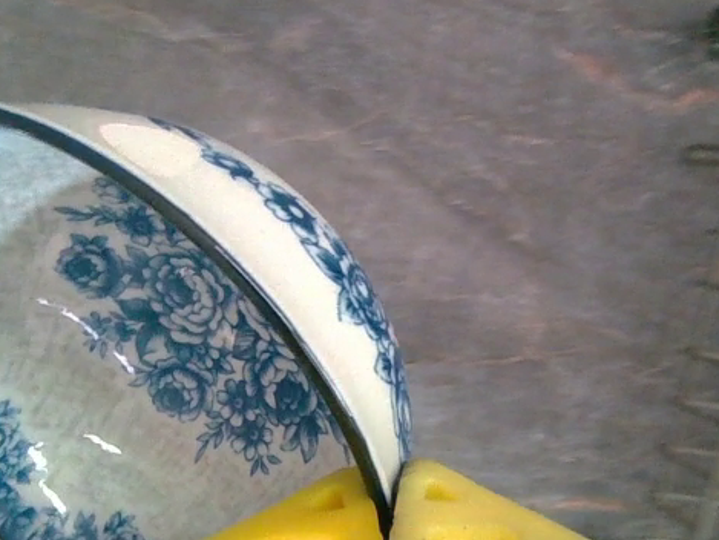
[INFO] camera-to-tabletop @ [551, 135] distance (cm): 32.7
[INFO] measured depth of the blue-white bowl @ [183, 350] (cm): 14.9
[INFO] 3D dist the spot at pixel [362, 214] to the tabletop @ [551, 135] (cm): 11.7
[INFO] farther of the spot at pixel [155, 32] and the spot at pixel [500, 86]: spot at pixel [500, 86]
